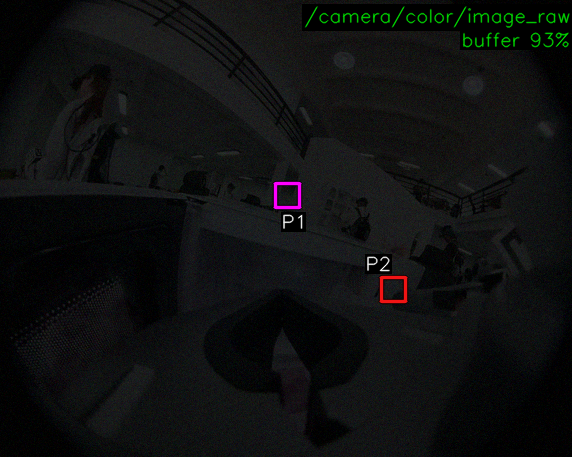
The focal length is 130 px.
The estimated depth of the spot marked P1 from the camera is 3.9 m.
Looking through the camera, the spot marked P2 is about 0.2 m away.
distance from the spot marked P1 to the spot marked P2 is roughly 3.9 m
